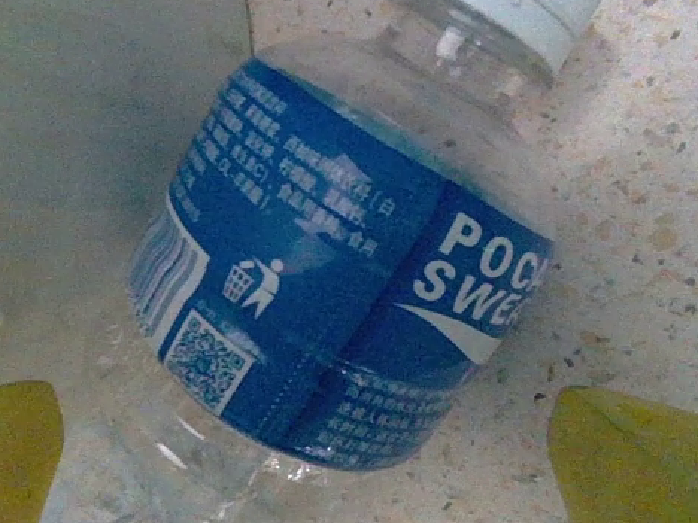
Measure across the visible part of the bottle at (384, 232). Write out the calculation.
True size ≈ 5.6 cm
Endpoints: (211, 115), (515, 321)
Size in pixels = √((515 - 211)² + (321 - 115)²) = 367 px
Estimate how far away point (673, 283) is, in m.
0.11
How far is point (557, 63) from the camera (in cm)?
8.6
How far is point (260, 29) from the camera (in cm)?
15.3
